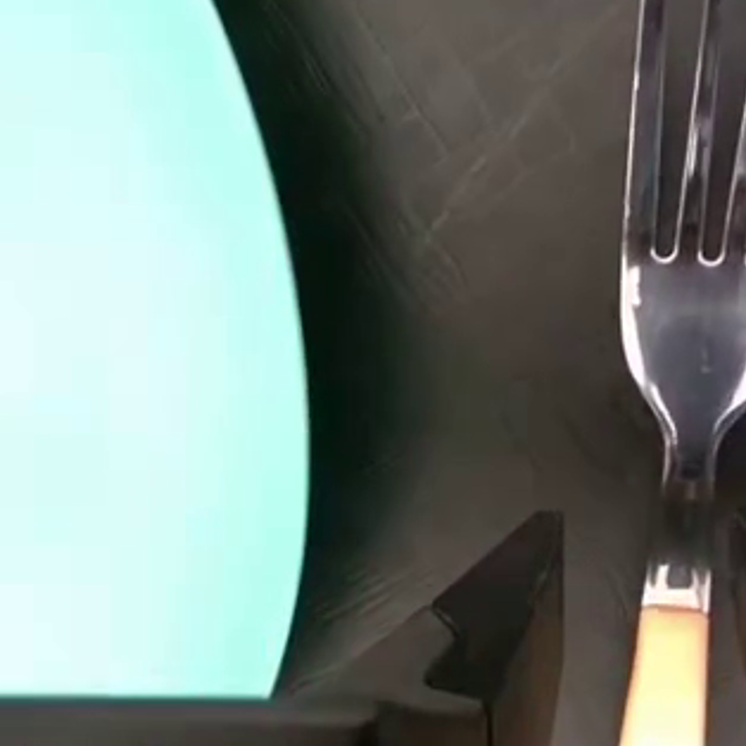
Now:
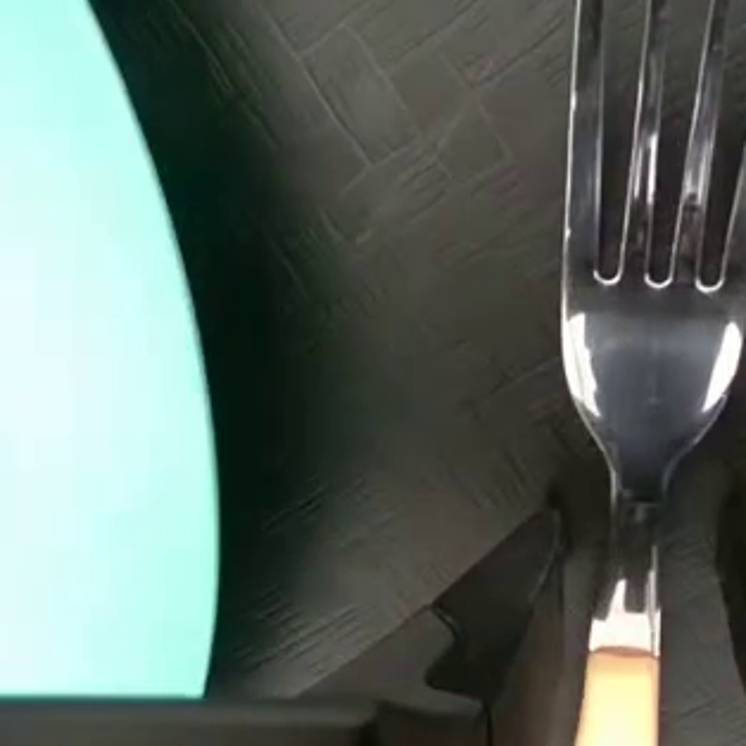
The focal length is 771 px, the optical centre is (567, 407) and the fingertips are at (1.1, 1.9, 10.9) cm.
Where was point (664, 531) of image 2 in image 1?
[713, 496]
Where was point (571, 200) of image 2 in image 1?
[631, 178]
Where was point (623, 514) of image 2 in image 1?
[674, 483]
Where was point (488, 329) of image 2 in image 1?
[553, 308]
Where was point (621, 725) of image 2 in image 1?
[671, 689]
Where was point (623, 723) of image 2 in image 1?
[674, 686]
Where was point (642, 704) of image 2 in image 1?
[692, 666]
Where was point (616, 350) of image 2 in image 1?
[670, 323]
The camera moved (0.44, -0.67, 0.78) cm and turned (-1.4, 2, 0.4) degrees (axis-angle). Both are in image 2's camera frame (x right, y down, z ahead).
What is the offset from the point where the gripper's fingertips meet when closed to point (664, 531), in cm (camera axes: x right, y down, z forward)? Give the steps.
In image 1: (713, 496)
Lens distortion: small
With the camera's turn undone = (713, 496) rotated by (1.4, -2, -0.4) degrees = (686, 476)
Disparity in y = 476 - 531 = -55 px
Pixels from centre = 476 - 407 = 69 px
Depth = (focal length · move down - pixels from centre · move ahead) / disparity = (771 · (-0.67) - 69 · 0.78) / (-55) = (-516.57 - 53.82) / (-55) = -570.39 / (-55) = 10.4 cm
Right of the camera = (x - centre x) · depth / focal length = (664 - 567) · 10.4 / 771 = 1.3 cm
Down from the camera = (y - centre y) · depth / focal length = (531 - 407) · 10.4 / 771 = 1.7 cm
Offset = (right, down, depth) - fingertips = (1.3, 1.7, 10.4) - (1.1, 1.9, 10.9) = (0.2, -0.2, -0.5) cm
Between the fingers? yes
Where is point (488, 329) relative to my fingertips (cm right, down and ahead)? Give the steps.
In image 1: (553, 308)
Lens distortion: small
With the camera's turn undone = (553, 308) rotated by (1.4, -2, -0.4) degrees = (525, 289)
Disparity in y = 289 - 329 = -40 px
Pixels from centre = 289 - 407 = -118 px
Depth = (focal length · move down - pixels from centre · move ahead) / disparity = (771 · (-0.67) - (-118) · 0.78) / (-40) = (-516.57 - (-92.04)) / (-40) = -424.53 / (-40) = 10.6 cm
Right of the camera = (x - centre x) · depth / focal length = (488 - 567) · 10.6 / 771 = -1.1 cm
Down from the camera = (y - centre y) · depth / focal length = (329 - 407) · 10.6 / 771 = -1.1 cm
Offset = (right, down, depth) - fingertips = (-1.1, -1.1, 10.6) - (1.1, 1.9, 10.9) = (-2.2, -3.0, -0.3) cm
Between the fingers? no
